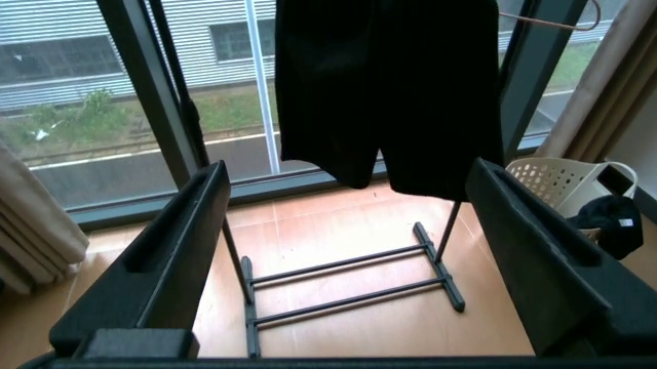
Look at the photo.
camera-to-spot at (101, 62) distance - 3.6 feet
the spot at (440, 349) depth estimate - 3.7 feet
d(the spot at (297, 273), the spot at (440, 349)) - 1.9 feet
the spot at (342, 245) depth (from camera) - 4.8 feet
the spot at (298, 195) z-depth - 5.6 feet
dist the spot at (298, 195) to the spot at (342, 245) - 1.3 feet
